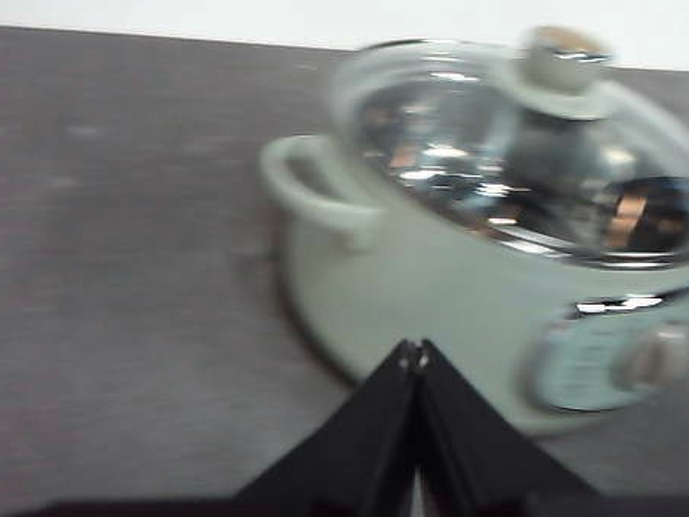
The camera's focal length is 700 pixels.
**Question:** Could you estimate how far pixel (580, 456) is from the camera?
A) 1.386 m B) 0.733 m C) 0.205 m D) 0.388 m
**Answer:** D) 0.388 m

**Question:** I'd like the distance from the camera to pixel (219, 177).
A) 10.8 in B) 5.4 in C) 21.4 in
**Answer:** C) 21.4 in

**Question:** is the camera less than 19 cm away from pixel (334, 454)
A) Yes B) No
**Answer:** A) Yes

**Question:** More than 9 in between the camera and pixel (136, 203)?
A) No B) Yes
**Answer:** B) Yes

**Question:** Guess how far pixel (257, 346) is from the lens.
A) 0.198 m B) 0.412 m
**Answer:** B) 0.412 m

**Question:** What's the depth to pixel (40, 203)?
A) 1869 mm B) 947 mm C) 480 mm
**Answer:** C) 480 mm

